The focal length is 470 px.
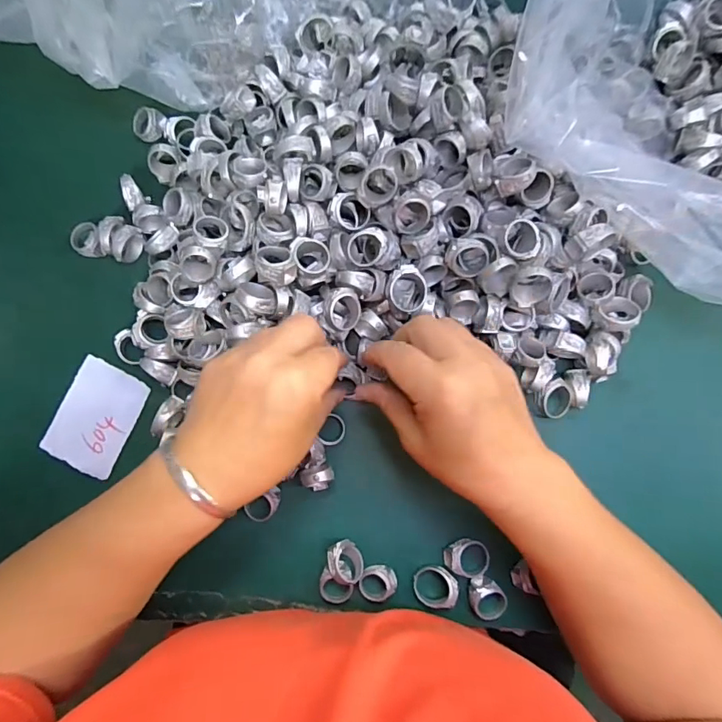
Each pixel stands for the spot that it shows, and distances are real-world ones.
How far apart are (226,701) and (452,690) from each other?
0.347ft

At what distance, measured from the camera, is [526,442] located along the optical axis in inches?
10.67

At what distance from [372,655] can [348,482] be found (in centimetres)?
11.8

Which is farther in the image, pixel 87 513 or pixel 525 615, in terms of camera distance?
pixel 525 615

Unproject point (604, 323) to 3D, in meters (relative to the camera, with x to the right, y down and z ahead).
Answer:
(0.165, -0.024, 0.337)

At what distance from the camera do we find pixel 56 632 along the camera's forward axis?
230 millimetres

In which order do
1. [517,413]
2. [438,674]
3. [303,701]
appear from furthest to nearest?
[517,413]
[438,674]
[303,701]

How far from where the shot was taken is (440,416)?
0.26m

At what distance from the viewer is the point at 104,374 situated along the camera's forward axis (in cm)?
33.6

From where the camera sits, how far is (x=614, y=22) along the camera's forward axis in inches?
13.65

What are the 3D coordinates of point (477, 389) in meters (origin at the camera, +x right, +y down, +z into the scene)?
(0.062, 0.016, 0.256)

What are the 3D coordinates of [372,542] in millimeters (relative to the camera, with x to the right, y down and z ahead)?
(8, 129, 329)

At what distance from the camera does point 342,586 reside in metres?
0.32

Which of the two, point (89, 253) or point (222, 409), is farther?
point (89, 253)

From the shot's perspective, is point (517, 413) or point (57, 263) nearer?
point (517, 413)

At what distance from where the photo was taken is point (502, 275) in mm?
328

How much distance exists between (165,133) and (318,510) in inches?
11.87

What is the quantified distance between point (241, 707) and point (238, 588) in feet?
0.44

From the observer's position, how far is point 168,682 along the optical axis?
0.20 metres

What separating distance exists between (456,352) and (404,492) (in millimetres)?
121

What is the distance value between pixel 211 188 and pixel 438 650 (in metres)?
0.32

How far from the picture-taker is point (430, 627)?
0.27 metres

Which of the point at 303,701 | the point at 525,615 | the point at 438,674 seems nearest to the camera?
the point at 303,701
